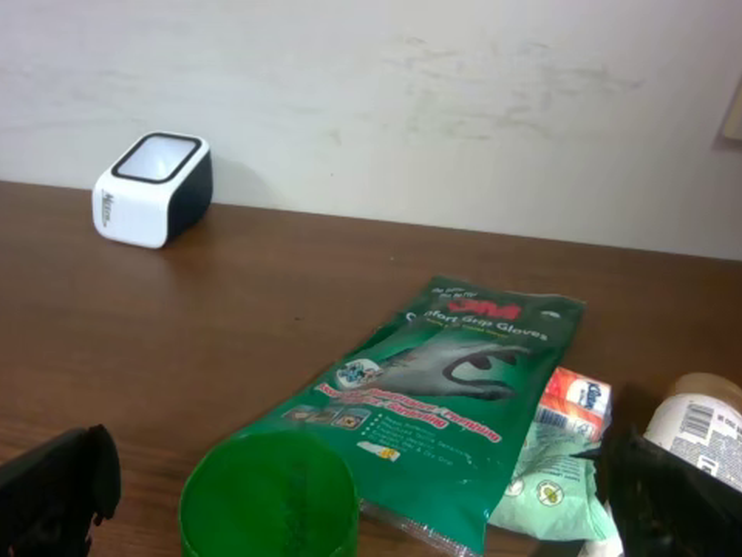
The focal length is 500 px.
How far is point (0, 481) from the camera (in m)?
0.071
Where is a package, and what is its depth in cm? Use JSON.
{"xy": [421, 407], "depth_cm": 28.0}
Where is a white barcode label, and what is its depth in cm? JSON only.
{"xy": [696, 424], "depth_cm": 28.5}
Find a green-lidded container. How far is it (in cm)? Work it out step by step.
Location: (269, 494)
Edges: (183, 493), (354, 493)
Size in pixels = 354 - 183 = 171 px
True size ≈ 6.3 cm
Depth = focal length × true size / size in pixels = 500 × 6.3 / 171 = 18.4 cm
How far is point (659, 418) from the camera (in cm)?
30.4
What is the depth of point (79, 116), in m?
0.605
